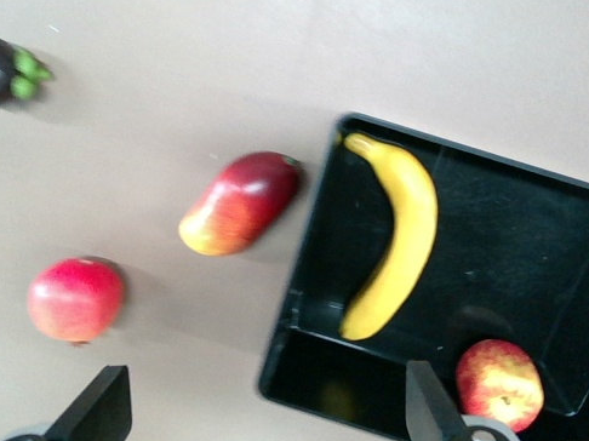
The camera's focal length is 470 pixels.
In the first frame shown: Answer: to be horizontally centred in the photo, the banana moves left.
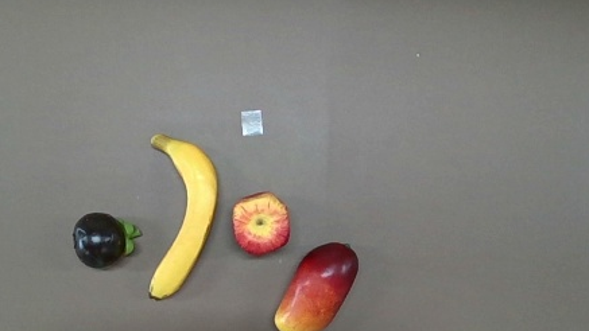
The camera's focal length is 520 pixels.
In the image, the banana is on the left.
